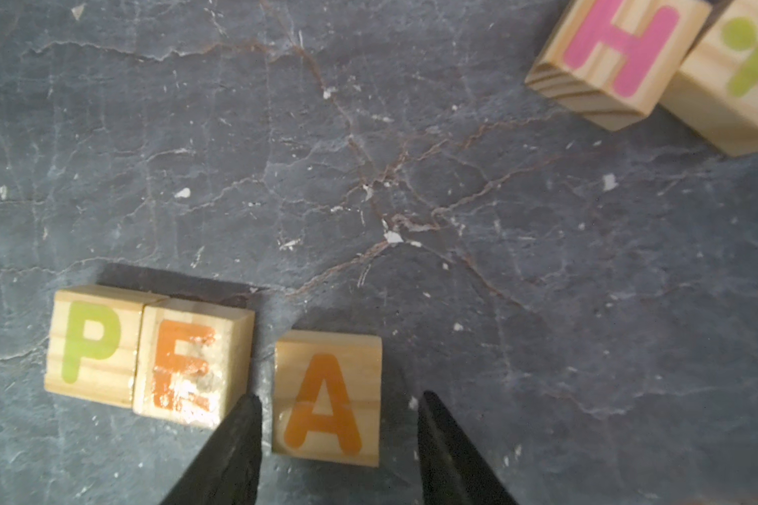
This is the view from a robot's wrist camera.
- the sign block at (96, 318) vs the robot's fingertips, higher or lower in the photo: higher
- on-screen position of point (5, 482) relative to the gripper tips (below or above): below
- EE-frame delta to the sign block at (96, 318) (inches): left: 2.9, up: 0.8, forward: 0.7
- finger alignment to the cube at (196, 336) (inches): left: 1.7, up: 0.7
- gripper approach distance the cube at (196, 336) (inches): 0.5
